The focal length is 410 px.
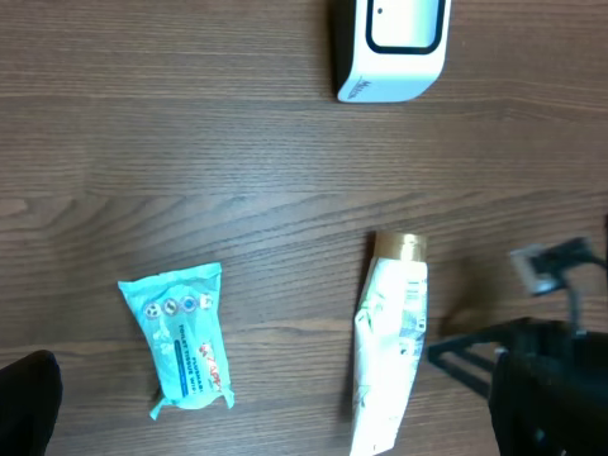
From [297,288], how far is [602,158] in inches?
15.75

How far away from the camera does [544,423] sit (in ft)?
0.24

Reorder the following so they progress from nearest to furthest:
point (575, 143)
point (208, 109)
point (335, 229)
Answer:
point (208, 109), point (335, 229), point (575, 143)

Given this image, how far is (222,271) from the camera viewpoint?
1.230ft

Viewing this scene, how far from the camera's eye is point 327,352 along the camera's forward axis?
401 mm

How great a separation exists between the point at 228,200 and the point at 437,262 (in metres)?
0.23

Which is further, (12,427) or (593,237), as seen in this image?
(593,237)

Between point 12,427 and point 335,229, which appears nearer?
point 12,427

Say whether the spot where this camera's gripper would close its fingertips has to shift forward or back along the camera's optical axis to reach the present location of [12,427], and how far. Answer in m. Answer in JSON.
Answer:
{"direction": "back", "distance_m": 0.019}

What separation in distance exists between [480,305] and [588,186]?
199mm

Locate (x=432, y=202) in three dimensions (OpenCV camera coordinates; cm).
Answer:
(13.3, -2.7, 44.2)

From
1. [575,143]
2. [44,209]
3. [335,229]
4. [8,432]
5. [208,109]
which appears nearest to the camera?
[8,432]

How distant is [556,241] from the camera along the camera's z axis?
486mm

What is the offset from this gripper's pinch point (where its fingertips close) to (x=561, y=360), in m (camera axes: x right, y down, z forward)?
(0.187, 0.058, 0.204)

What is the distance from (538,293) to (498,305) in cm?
13.1

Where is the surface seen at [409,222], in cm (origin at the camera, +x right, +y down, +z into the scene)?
(10.7, -0.6, 43.3)

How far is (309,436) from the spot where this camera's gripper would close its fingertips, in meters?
0.34

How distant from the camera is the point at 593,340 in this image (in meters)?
0.32

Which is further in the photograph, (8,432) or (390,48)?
(390,48)

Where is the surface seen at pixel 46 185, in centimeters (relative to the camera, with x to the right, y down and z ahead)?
(-22.1, -3.7, 33.4)

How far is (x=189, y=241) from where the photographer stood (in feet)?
1.21

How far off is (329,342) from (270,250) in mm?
108

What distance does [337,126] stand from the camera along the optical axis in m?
0.41

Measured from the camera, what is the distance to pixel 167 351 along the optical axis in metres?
0.33

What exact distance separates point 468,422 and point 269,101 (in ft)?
1.27

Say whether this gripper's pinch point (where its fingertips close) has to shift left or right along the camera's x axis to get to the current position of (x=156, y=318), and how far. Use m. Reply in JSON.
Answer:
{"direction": "left", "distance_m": 0.115}

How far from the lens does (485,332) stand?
1.101 feet
